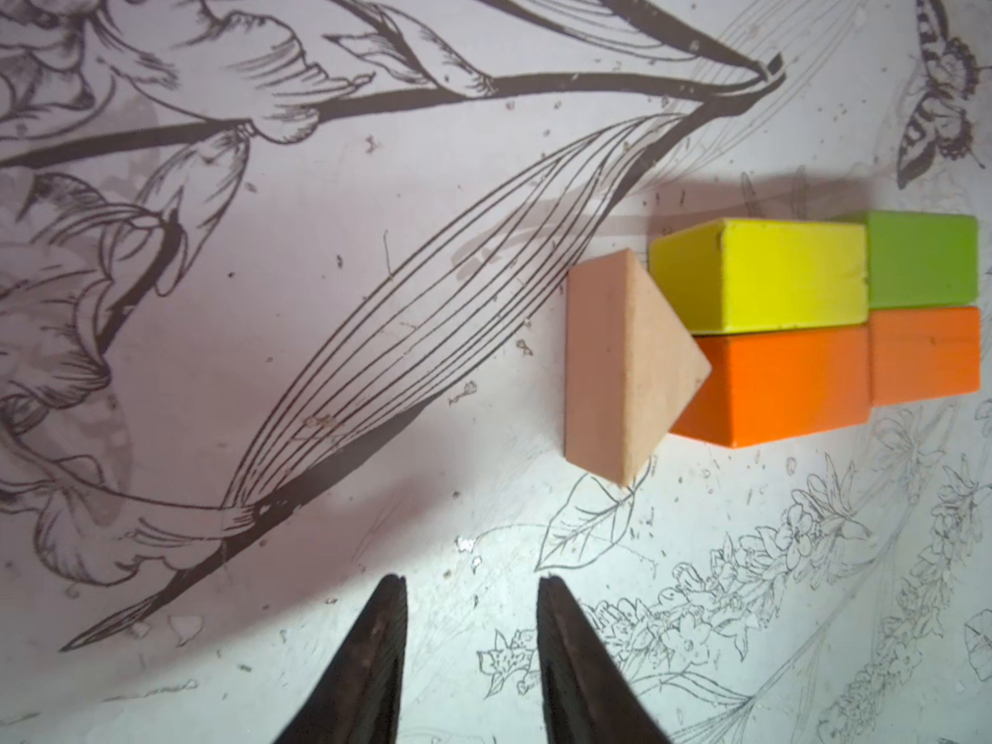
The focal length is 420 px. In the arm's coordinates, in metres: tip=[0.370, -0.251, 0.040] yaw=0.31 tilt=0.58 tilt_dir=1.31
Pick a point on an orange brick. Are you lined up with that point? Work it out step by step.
Orange brick: pixel (923, 341)
Where the gripper would land: (443, 546)
Offset right in the picture: about 0.160 m
Offset up in the picture: about 0.056 m
Picture right, in the arm's axes = (cos(yaw), sin(yaw)) = (cos(0.31), sin(0.31)) = (0.952, 0.305)
Picture up, in the arm's axes = (-sin(yaw), cos(yaw)) = (-0.305, 0.952)
Move = offset right * picture right + offset up * picture up = 0.160 * (0.952, 0.305) + 0.056 * (-0.305, 0.952) = (0.135, 0.102) m
Target = tip + move = (0.370, -0.251) + (0.135, 0.102) = (0.505, -0.149) m
Length of the move = sqrt(0.135^2 + 0.102^2) = 0.169 m
Lined up (within 0.02 m)? 0.169 >= 0.02, so no
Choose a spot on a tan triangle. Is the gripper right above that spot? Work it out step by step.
Tan triangle: pixel (639, 369)
Where the gripper would land: (443, 546)
Offset right in the picture: about 0.044 m
Offset up in the picture: about 0.048 m
Picture right, in the arm's axes = (cos(yaw), sin(yaw)) = (cos(0.31), sin(0.31)) = (0.952, 0.305)
Picture up, in the arm's axes = (-sin(yaw), cos(yaw)) = (-0.305, 0.952)
Move = offset right * picture right + offset up * picture up = 0.044 * (0.952, 0.305) + 0.048 * (-0.305, 0.952) = (0.027, 0.059) m
Target = tip + move = (0.370, -0.251) + (0.027, 0.059) = (0.397, -0.192) m
Length of the move = sqrt(0.027^2 + 0.059^2) = 0.065 m
Lined up (within 0.02 m)? 0.065 >= 0.02, so no
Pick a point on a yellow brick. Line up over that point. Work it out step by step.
Yellow brick: pixel (743, 275)
Where the gripper would land: (443, 546)
Offset right in the picture: about 0.078 m
Offset up in the picture: about 0.073 m
Picture right, in the arm's axes = (cos(yaw), sin(yaw)) = (cos(0.31), sin(0.31)) = (0.952, 0.305)
Picture up, in the arm's axes = (-sin(yaw), cos(yaw)) = (-0.305, 0.952)
Move = offset right * picture right + offset up * picture up = 0.078 * (0.952, 0.305) + 0.073 * (-0.305, 0.952) = (0.052, 0.093) m
Target = tip + move = (0.370, -0.251) + (0.052, 0.093) = (0.422, -0.158) m
Length of the move = sqrt(0.052^2 + 0.093^2) = 0.107 m
Already lined up (within 0.02 m)? 0.107 >= 0.02, so no
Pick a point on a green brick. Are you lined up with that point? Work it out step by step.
Green brick: pixel (923, 249)
Where the gripper would land: (443, 546)
Offset right in the picture: about 0.158 m
Offset up in the picture: about 0.085 m
Picture right, in the arm's axes = (cos(yaw), sin(yaw)) = (cos(0.31), sin(0.31)) = (0.952, 0.305)
Picture up, in the arm's axes = (-sin(yaw), cos(yaw)) = (-0.305, 0.952)
Move = offset right * picture right + offset up * picture up = 0.158 * (0.952, 0.305) + 0.085 * (-0.305, 0.952) = (0.124, 0.129) m
Target = tip + move = (0.370, -0.251) + (0.124, 0.129) = (0.494, -0.122) m
Length of the move = sqrt(0.124^2 + 0.129^2) = 0.179 m
Lined up (within 0.02 m)? 0.179 >= 0.02, so no
